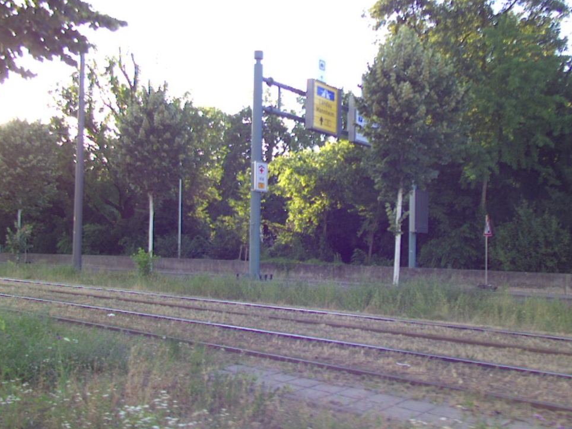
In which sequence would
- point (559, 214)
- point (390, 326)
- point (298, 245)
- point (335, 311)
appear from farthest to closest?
point (298, 245) > point (559, 214) > point (335, 311) > point (390, 326)

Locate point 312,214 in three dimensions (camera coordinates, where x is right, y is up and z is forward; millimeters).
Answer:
(1481, -9, 32851)

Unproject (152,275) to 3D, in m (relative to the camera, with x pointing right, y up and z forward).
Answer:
(-4.70, -2.11, 20.70)

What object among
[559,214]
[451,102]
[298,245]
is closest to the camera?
[451,102]

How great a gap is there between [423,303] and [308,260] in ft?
68.5

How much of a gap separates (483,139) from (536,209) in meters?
4.40

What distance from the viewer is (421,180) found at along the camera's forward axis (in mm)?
15567

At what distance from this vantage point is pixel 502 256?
24389 mm

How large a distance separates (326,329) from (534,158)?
1991 cm

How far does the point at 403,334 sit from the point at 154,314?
486 cm

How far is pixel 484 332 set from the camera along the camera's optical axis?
10.0 meters

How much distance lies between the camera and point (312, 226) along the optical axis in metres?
32.4

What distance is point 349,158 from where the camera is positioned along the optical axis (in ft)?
94.6

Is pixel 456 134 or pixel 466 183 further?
pixel 466 183

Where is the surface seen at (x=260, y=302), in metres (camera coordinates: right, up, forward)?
(-0.65, -2.14, 14.78)

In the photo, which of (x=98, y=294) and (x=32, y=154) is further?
(x=32, y=154)

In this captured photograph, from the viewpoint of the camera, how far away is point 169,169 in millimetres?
20774

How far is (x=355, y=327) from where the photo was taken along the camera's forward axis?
33.0 ft

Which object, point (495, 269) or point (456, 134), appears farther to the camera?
point (495, 269)

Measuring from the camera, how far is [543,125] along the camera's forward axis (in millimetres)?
26794

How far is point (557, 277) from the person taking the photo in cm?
2286

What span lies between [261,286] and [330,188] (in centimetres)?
1548

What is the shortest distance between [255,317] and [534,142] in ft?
64.0
